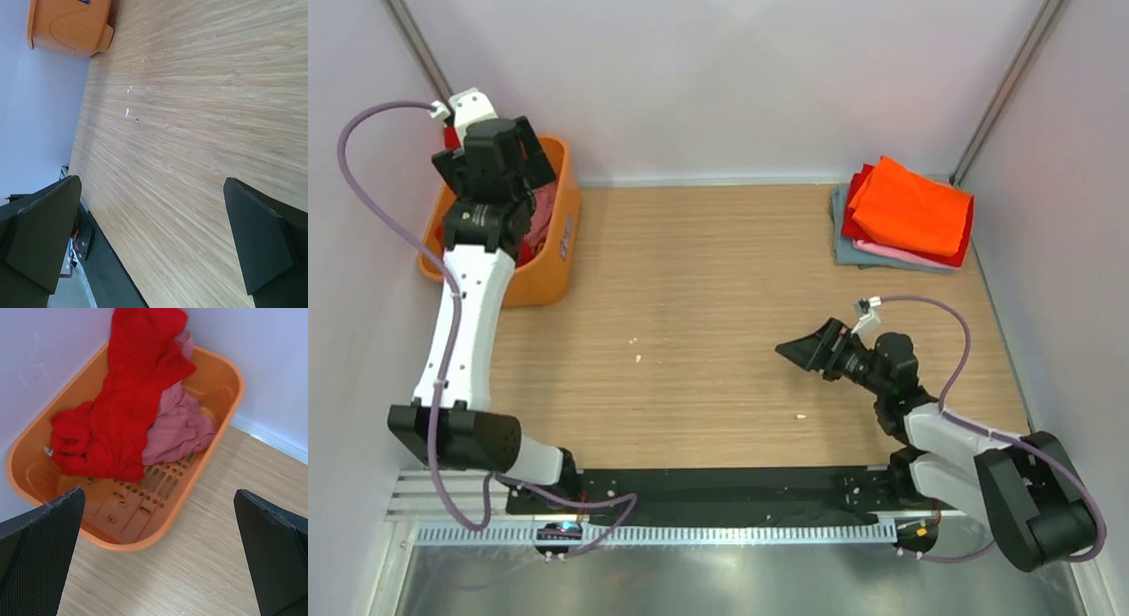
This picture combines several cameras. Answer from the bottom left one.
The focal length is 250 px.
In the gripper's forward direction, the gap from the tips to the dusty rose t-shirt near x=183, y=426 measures 32.8 cm.
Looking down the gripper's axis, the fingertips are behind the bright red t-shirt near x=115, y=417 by 30.7 cm.
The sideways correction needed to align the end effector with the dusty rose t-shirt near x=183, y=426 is 4.0 cm right.
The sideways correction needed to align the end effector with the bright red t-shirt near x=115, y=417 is 9.6 cm left.
